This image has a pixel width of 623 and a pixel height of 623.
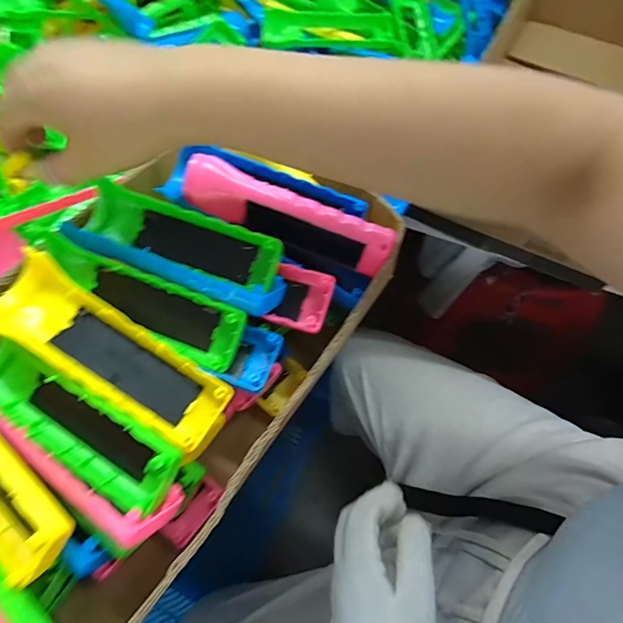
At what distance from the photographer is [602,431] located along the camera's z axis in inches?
30.37

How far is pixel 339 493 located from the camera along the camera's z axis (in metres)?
1.05

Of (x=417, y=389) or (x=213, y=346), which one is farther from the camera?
(x=417, y=389)

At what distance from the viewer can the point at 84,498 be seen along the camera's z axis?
21.2cm

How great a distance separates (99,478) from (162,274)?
0.13 metres

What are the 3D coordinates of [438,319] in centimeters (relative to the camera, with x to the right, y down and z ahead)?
(25.8, 1.6, 85.9)

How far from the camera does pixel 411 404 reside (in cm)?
56.6

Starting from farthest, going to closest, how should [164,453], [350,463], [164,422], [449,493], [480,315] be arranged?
1. [350,463]
2. [480,315]
3. [449,493]
4. [164,422]
5. [164,453]

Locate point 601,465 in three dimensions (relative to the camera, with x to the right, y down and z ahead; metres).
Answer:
(0.282, 0.150, 0.411)

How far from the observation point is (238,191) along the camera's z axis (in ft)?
0.99

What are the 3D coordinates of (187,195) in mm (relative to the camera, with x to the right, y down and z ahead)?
(-89, -83, 301)

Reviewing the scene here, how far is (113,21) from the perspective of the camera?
51.0cm

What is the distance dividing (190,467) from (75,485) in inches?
2.88

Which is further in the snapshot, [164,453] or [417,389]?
[417,389]

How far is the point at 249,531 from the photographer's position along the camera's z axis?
95.1cm

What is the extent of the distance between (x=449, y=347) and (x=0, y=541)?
796mm

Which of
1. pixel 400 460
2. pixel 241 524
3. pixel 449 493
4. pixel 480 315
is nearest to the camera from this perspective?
pixel 449 493

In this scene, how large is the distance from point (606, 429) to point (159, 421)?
827 millimetres

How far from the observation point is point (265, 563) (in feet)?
3.06

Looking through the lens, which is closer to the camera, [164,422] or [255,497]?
[164,422]

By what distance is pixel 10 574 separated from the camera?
0.21 meters

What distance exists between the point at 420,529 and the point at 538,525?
13.2 cm

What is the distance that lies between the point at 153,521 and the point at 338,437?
3.021ft
